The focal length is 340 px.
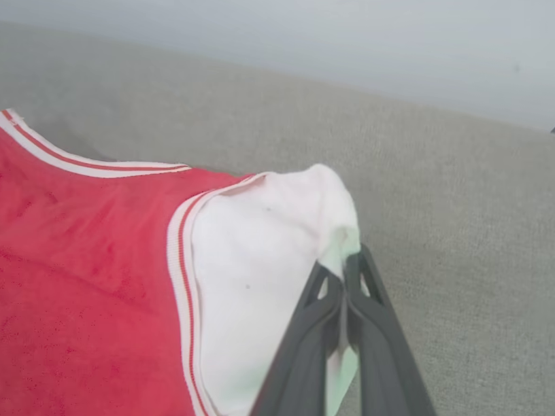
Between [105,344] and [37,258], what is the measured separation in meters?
0.078

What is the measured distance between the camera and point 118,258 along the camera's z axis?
9.44 inches

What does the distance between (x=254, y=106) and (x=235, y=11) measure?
0.701 feet

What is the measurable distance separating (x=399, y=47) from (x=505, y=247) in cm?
30.2

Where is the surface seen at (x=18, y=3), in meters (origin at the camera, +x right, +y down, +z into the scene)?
(-0.410, -0.327, 0.576)

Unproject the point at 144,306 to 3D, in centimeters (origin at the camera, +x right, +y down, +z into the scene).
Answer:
(-8.1, 6.1, 22.8)

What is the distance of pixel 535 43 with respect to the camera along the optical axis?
34.2 centimetres

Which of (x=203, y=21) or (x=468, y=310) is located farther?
(x=203, y=21)

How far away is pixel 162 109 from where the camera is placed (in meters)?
0.339

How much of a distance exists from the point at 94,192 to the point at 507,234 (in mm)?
321

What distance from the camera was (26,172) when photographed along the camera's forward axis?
28.0cm

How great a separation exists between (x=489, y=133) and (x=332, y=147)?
0.154m

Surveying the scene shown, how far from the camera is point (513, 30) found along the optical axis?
0.340 m

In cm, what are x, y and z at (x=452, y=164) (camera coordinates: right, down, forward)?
(15.7, -3.9, 28.0)

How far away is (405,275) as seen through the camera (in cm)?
24.4

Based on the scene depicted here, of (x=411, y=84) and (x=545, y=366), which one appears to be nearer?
(x=545, y=366)

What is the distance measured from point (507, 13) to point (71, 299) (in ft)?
1.583

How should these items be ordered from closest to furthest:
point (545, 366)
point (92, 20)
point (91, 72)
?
point (545, 366)
point (91, 72)
point (92, 20)

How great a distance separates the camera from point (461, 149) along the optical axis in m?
0.286

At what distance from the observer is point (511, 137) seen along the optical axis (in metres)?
0.287

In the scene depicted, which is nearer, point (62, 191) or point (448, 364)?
point (448, 364)

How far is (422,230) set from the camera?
0.841ft

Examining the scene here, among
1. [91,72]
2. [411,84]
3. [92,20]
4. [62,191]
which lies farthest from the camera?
[92,20]
